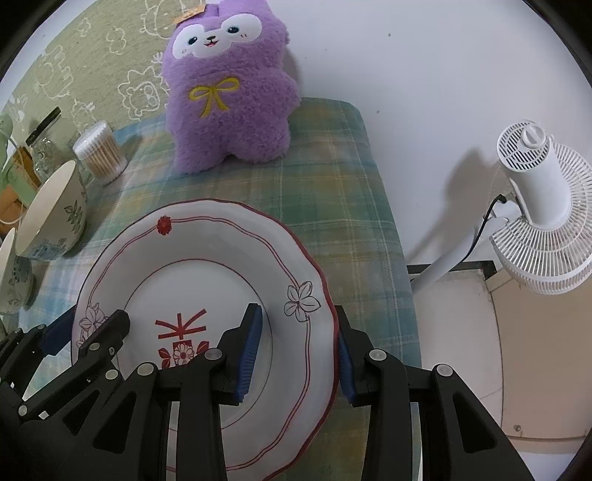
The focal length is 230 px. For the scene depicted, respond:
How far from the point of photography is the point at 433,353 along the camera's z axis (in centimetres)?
73.8

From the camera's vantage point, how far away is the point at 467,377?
66.0 cm

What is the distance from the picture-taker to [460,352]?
2.357 feet

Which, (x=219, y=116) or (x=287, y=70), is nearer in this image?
(x=219, y=116)

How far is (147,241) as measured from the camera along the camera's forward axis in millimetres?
136

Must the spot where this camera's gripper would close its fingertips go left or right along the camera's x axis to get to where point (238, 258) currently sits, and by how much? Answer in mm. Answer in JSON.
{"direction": "left", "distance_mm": 35}

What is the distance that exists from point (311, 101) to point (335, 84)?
45mm

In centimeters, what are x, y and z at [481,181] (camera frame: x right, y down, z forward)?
(44.4, -17.2, 38.4)

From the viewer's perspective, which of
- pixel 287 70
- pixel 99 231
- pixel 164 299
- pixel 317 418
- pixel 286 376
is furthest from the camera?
pixel 287 70

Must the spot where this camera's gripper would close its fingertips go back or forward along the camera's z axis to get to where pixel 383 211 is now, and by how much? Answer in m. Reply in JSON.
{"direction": "forward", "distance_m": 0.041}

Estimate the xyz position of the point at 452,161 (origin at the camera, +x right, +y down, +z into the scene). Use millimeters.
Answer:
(323, -187, 356)

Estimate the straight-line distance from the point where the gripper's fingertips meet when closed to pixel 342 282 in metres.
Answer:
0.038

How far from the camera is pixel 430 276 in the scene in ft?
1.527

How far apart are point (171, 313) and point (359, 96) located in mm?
351

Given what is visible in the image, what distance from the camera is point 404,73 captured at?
220mm

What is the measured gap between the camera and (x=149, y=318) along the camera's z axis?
128 mm

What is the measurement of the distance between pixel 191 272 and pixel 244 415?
0.096 meters

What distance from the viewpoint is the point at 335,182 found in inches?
7.30

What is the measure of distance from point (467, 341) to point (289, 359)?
3.425 ft

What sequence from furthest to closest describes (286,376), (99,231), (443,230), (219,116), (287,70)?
(443,230) → (287,70) → (99,231) → (219,116) → (286,376)

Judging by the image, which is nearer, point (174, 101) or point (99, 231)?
point (174, 101)

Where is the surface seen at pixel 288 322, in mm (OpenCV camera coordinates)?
(-3, 34, 110)

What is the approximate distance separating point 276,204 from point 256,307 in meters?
0.091

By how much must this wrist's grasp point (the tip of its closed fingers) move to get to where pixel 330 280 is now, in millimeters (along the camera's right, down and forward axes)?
(23, -19, 17)

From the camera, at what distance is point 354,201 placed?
0.175 metres

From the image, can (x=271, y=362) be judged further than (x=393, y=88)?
No

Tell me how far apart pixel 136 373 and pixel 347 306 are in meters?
0.120
